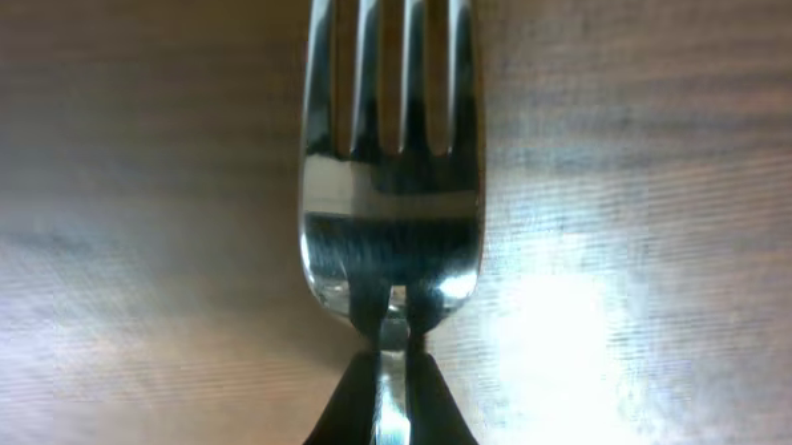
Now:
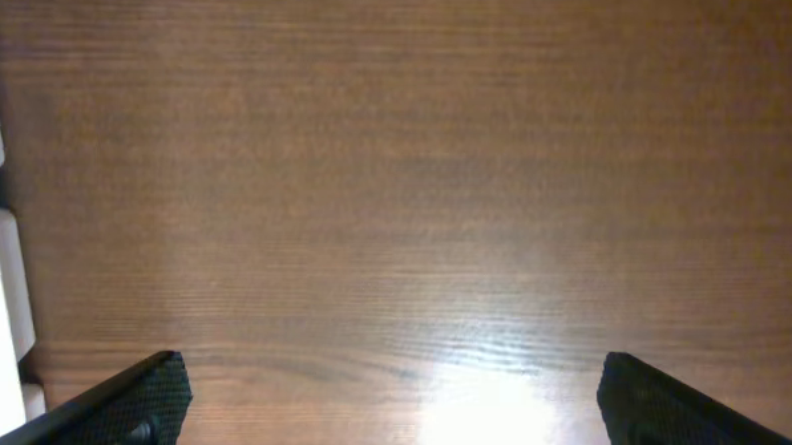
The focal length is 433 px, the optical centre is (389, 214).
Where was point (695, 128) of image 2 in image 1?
out of view
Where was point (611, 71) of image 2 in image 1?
out of view
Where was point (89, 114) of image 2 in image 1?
out of view
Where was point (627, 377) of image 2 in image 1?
on the gripper
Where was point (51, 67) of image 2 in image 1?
out of view
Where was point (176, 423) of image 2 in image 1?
on the gripper
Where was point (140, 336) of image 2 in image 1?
out of view
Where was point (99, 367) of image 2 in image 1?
out of view
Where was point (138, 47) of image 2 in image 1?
out of view
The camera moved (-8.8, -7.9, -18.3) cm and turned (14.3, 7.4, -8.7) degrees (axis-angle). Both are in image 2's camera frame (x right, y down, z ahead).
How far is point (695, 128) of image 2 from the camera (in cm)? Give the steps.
In image 1: out of view, so can't triangulate
Estimated depth ≈ 24.0 cm
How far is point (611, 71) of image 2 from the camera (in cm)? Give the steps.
In image 1: out of view, so can't triangulate
Estimated depth ≈ 23.2 cm
